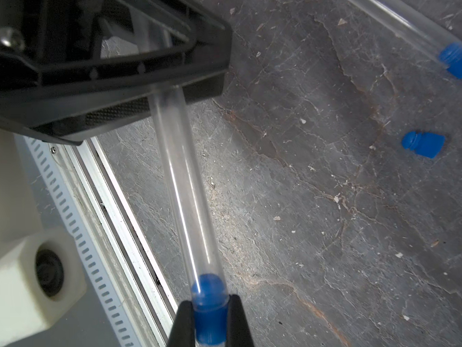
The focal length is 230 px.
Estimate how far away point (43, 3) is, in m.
0.069
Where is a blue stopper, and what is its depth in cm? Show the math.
Position in the image: (210, 321)
Edge pixels: (194, 311), (227, 308)
Size in pixels = √((227 − 194)² + (311 − 308)²) = 33 px
Actual size ≈ 1.3 cm
Distance = focal length × actual size ÷ size in pixels = 230 × 1.3 ÷ 33 = 9.1 cm
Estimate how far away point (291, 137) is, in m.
0.215
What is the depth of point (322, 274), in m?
0.222
